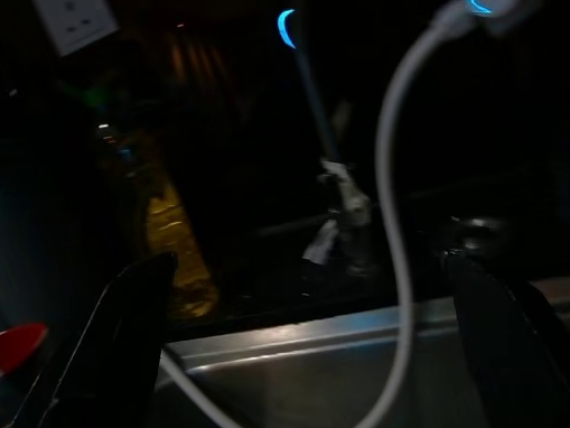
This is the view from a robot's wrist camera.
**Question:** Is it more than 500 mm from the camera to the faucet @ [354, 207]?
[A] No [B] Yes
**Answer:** A

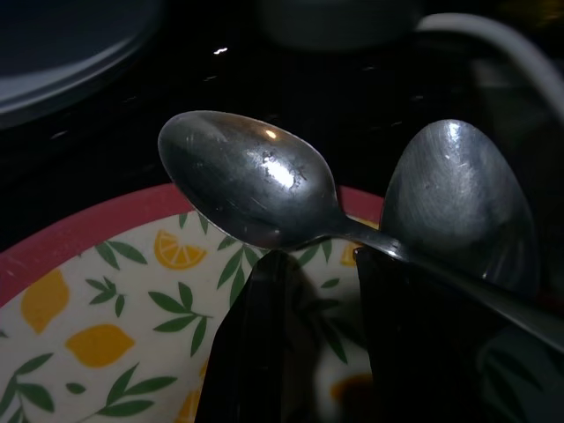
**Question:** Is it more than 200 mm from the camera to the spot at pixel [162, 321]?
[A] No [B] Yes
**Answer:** A

